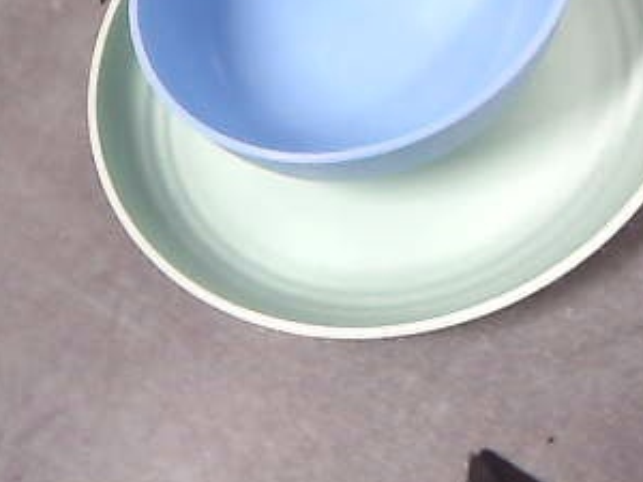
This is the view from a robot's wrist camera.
If you measured straight from pixel [541, 369] to pixel [91, 429] with a ruler, what would you get?
146 millimeters
Between pixel [491, 476] and pixel [635, 123], which is nearer the lens?
Pixel [491, 476]
Range to pixel [91, 429]?
320 millimeters
In terms of distance from the camera, by what margin does pixel [3, 161] exceed pixel [541, 369]?
70 millimeters
How distant is pixel [511, 84] from pixel [635, 123]?
57 millimeters
What's the camera's distance to pixel [236, 397]?
314 millimeters
